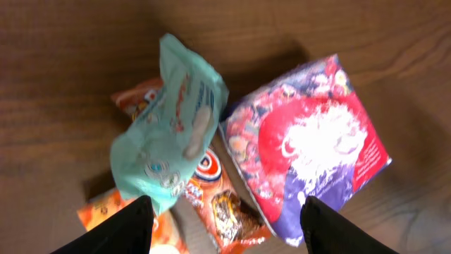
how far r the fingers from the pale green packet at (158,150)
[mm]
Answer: 69
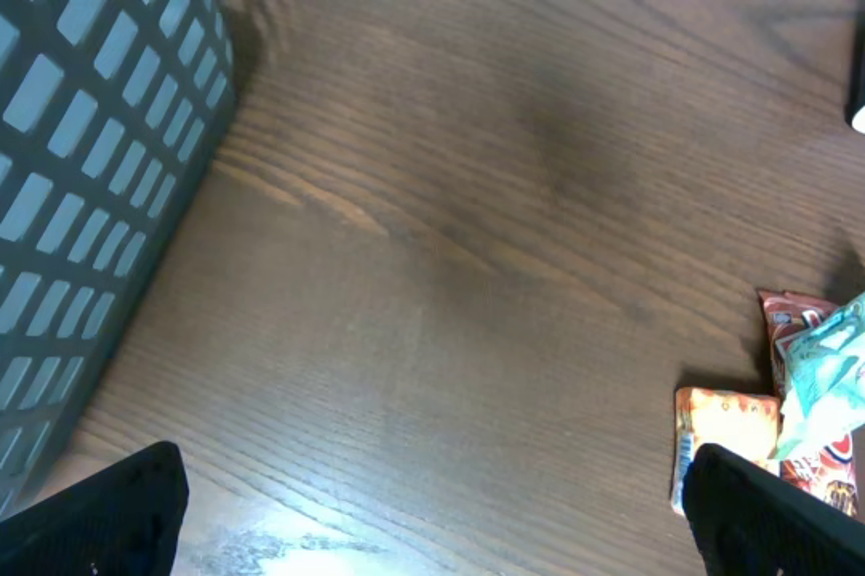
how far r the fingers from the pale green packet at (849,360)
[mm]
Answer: 303
